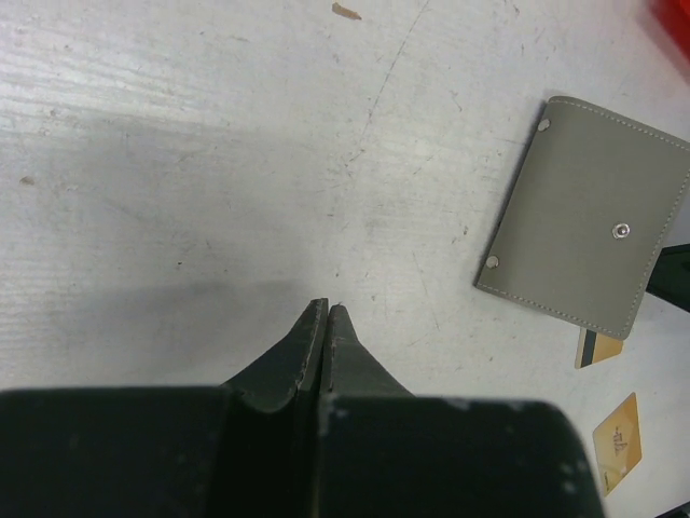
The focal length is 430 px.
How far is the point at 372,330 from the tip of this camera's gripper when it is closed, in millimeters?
57

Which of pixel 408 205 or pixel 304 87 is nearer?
pixel 304 87

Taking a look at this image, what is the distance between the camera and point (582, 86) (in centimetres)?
22.8

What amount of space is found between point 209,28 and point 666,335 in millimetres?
394

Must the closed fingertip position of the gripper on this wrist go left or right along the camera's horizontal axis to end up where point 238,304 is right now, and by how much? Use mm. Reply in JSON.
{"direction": "left", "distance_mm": 36}

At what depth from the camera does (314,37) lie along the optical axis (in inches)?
6.17

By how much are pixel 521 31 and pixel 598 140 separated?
0.07 meters

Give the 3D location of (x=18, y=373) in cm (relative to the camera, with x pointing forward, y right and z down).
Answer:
(13.8, -10.7, 3.6)

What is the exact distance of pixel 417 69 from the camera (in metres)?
0.18

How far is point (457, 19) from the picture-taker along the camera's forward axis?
0.18 metres

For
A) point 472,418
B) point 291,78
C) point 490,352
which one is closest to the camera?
point 472,418

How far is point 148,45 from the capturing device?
0.438 ft

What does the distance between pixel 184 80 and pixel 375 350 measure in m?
0.14

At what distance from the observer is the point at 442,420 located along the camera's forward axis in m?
0.03

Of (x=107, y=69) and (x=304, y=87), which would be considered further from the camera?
(x=304, y=87)

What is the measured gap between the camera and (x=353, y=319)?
0.638ft

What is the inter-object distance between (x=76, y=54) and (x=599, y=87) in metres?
0.25

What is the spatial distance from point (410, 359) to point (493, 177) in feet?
0.33

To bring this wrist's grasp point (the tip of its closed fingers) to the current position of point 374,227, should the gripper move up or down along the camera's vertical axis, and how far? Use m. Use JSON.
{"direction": "up", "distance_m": 0.033}

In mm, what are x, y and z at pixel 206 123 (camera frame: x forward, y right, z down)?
(147, -47, -49)

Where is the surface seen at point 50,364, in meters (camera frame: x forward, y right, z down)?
(0.141, -0.099, 0.034)

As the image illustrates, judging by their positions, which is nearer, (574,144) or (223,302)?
(223,302)

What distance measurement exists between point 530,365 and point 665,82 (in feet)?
0.64

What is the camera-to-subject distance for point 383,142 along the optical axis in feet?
0.59

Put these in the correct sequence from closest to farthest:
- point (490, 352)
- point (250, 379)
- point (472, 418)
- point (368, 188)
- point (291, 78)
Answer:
1. point (472, 418)
2. point (250, 379)
3. point (291, 78)
4. point (368, 188)
5. point (490, 352)

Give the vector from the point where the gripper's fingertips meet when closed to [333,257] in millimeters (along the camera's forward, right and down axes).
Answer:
(33, 1, -20)

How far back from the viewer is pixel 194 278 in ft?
0.52
